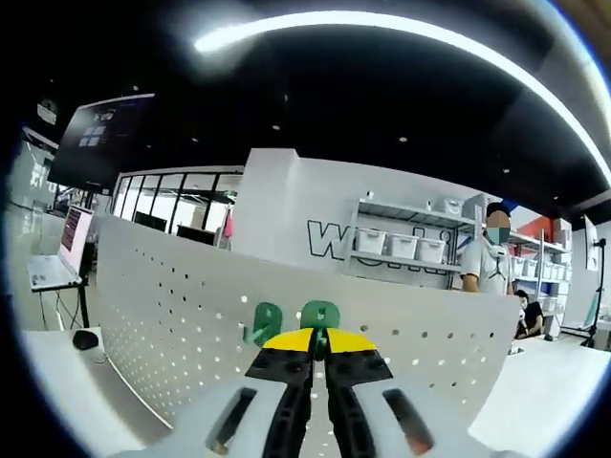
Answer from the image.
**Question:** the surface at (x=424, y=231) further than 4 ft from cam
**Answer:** Yes.

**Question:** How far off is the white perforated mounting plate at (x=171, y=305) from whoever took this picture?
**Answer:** 0.6 ft.

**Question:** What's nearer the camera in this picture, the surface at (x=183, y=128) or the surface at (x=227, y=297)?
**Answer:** The surface at (x=227, y=297).

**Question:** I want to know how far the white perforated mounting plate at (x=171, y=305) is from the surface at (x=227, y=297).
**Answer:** 0.3 ft.

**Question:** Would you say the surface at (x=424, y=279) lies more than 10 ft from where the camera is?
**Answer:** No.

